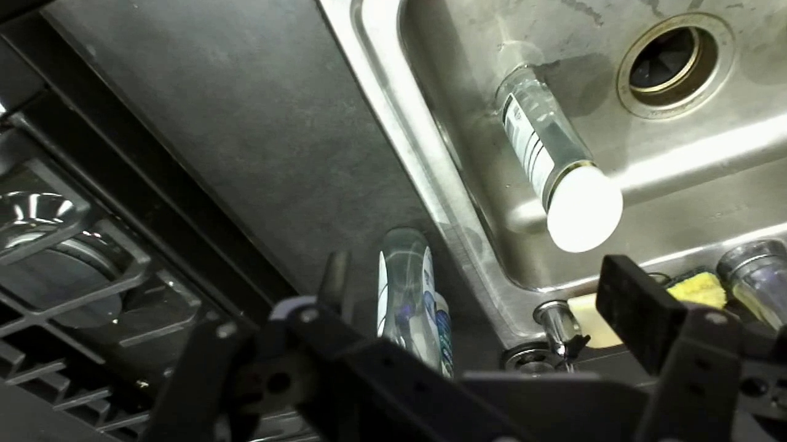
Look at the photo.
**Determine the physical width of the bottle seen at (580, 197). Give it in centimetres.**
Around 5.6 cm.

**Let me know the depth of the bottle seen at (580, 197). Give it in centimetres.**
Around 32.2 cm.

